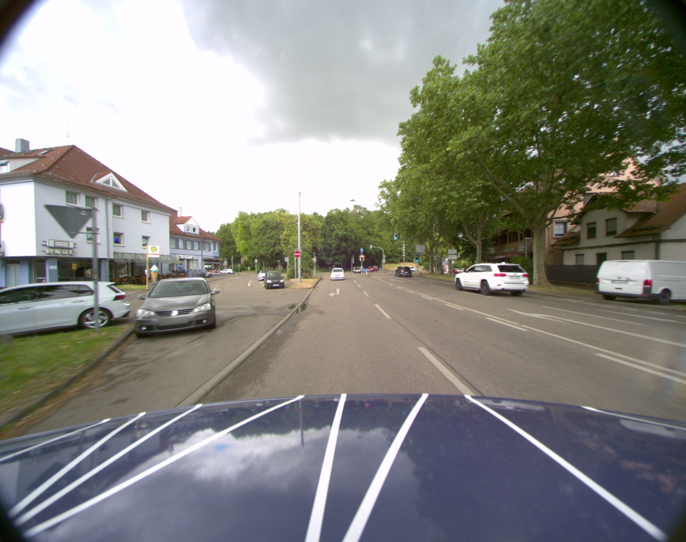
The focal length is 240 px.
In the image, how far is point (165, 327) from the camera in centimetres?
557

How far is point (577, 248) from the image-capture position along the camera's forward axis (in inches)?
851

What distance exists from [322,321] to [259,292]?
11878 mm

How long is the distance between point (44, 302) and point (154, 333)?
3.72 meters

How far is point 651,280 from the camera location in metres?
9.84

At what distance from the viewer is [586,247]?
20.7 metres

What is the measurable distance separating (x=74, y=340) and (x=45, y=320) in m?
1.54

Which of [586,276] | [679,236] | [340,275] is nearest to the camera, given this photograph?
[679,236]

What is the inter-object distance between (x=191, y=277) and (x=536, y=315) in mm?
39957

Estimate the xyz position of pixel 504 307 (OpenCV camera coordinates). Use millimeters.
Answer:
(6229, 1330, 9370)

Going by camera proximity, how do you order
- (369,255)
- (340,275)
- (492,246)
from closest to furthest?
(340,275) < (492,246) < (369,255)

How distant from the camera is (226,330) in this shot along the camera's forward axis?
706 cm

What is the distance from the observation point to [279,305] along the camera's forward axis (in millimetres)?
11804

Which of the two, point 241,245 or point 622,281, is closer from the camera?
point 622,281

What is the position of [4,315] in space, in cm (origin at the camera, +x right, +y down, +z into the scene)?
(-838, 103, 595)

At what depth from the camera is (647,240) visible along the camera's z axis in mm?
16103

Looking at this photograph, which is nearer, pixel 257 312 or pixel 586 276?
pixel 257 312

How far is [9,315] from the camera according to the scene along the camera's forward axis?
5.99 metres

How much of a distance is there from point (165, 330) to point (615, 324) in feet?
38.2

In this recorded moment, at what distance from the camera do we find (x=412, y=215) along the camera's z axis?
1024 inches

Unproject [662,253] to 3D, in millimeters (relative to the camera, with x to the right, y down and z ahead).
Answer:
(20494, -1328, 15498)

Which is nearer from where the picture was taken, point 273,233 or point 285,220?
point 285,220

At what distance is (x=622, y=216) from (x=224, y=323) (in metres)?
26.9
